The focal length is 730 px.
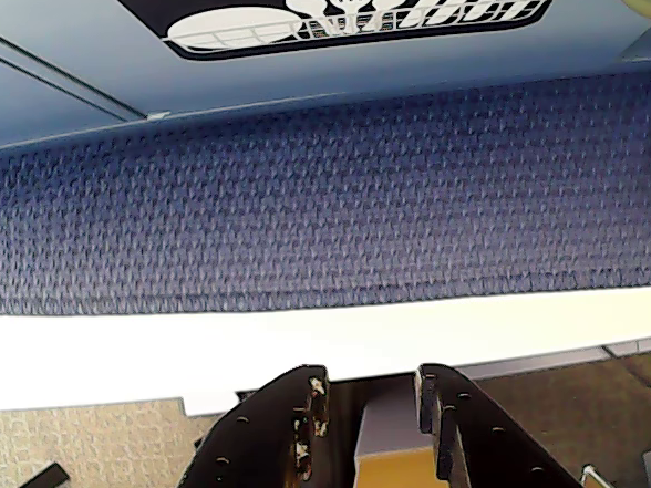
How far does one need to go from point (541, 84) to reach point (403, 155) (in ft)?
0.220

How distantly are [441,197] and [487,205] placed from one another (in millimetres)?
20

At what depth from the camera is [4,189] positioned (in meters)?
0.325

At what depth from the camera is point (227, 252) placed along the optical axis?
1.055 feet

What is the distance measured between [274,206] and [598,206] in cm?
14.0

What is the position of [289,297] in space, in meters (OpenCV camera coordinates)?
(-0.016, 0.023, 0.322)

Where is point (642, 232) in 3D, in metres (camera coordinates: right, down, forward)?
(0.136, -0.005, 0.301)

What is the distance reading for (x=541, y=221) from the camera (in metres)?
0.306

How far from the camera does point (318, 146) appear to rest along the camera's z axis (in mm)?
314

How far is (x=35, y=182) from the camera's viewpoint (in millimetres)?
323

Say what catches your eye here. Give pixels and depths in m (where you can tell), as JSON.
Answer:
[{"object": "small dish-rack door", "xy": [362, 19]}, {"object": "blue cloth", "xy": [329, 197], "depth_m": 0.316}]

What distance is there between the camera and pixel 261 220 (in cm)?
31.9

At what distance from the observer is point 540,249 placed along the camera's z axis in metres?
0.307

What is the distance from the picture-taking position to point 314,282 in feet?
1.049

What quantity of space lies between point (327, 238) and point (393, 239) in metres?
0.029
